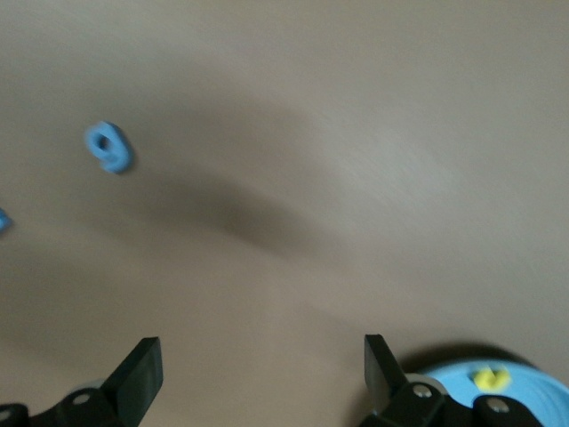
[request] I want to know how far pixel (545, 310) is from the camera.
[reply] 27.8cm or so.
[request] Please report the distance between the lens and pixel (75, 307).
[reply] Approximately 28.6cm.
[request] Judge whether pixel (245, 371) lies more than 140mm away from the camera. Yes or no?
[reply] yes
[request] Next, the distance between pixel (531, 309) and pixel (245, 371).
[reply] Best guess: 24.3cm.
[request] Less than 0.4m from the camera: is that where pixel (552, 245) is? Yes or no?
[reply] yes
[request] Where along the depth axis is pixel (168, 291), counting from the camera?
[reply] Depth: 28.1cm.
